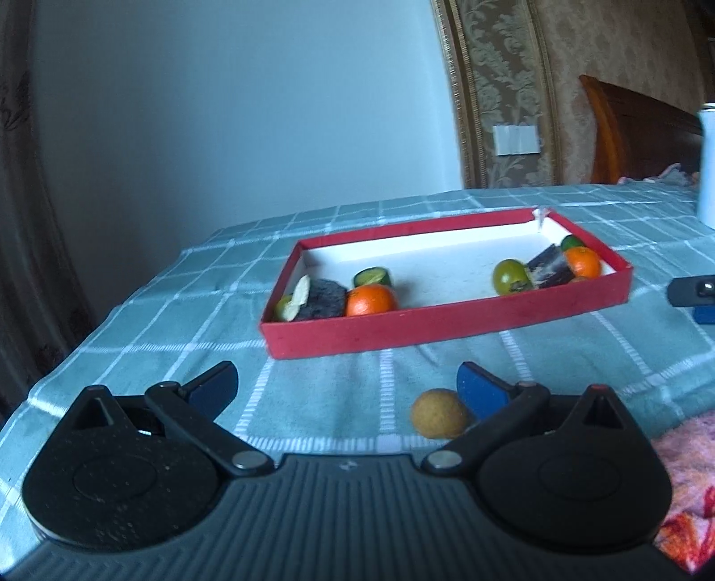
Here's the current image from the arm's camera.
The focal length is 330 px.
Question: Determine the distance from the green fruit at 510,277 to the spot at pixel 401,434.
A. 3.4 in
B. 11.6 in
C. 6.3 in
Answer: C.

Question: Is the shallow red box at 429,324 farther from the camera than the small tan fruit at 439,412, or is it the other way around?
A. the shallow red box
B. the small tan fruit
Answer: A.

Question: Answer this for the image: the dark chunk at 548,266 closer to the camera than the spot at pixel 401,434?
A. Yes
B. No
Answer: B.

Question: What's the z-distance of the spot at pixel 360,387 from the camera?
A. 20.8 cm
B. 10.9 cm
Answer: A.

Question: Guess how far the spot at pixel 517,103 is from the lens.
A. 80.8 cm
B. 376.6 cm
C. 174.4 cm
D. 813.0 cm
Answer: A.

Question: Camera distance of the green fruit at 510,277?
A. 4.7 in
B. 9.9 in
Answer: B.

